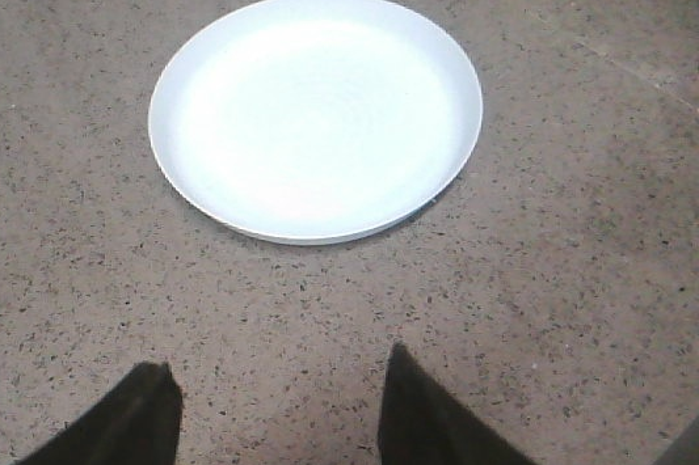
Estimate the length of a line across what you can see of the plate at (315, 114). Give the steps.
True size ≈ 18.2 cm
Edges: (148, 117), (480, 117)
Apparent size = 480 − 148 = 332 px
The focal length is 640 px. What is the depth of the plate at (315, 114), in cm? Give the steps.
Depth = focal length × true size / apparent size = 640 × 18.2 / 332 = 35.1 cm
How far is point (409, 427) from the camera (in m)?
0.109
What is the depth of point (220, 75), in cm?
39.3
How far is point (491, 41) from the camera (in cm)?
39.8
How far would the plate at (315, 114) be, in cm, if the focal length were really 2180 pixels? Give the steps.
Depth = focal length × true size / apparent size = 2180 × 18.2 / 332 = 119.5 cm
